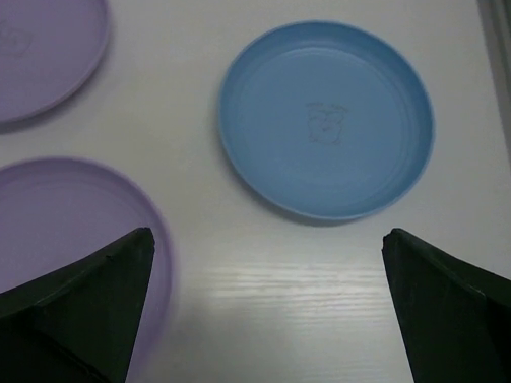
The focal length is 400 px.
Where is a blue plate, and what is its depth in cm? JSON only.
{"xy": [326, 123], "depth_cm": 38.3}
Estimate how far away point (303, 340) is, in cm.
32.3
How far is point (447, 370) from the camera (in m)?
0.097
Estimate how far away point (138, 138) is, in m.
0.363
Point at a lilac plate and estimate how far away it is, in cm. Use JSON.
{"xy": [26, 10], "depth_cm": 38.8}
